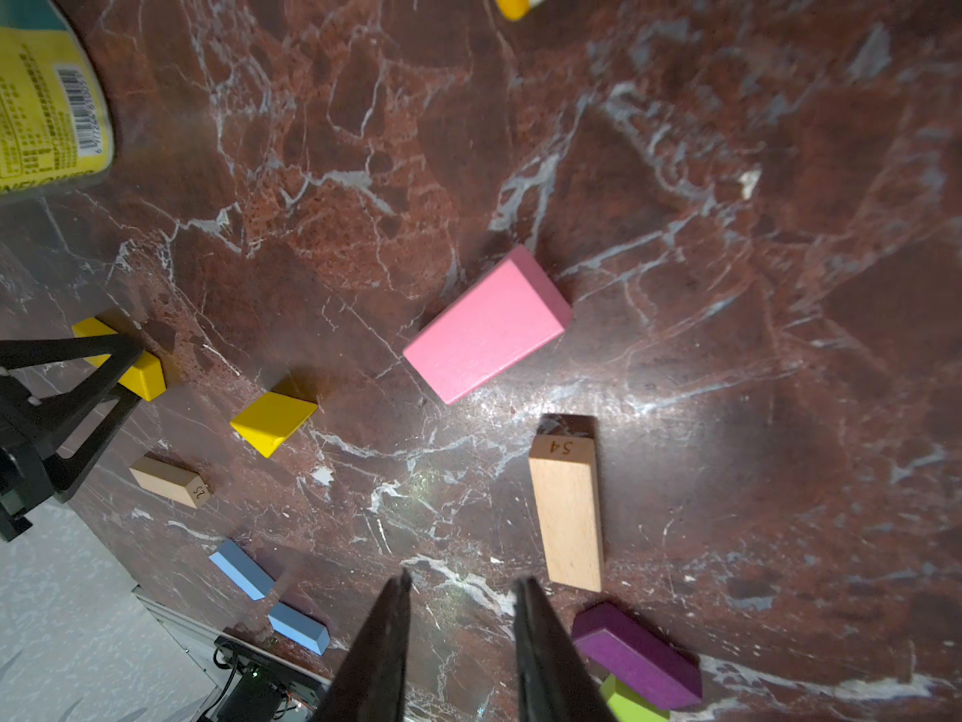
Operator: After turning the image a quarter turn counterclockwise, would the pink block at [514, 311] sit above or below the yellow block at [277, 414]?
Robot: above
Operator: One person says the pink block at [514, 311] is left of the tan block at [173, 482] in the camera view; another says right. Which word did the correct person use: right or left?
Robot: right
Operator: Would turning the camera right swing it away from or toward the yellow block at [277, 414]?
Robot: away from
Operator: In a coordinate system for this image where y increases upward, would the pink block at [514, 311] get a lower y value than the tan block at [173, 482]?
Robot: no
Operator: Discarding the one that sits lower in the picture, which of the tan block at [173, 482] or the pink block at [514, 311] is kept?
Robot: the pink block
